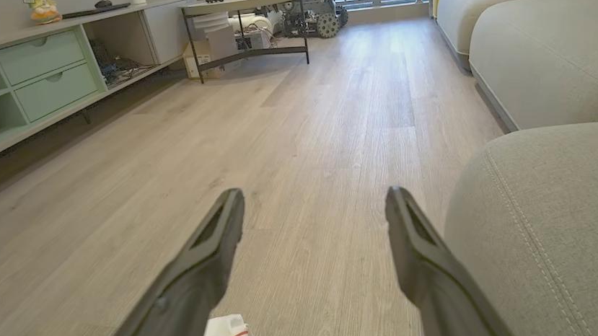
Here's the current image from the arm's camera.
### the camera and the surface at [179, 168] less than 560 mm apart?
nope

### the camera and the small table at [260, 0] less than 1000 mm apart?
nope

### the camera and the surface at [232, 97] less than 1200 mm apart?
nope

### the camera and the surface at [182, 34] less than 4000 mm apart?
yep

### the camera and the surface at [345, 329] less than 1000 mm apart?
yep

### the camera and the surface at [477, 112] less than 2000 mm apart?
yep

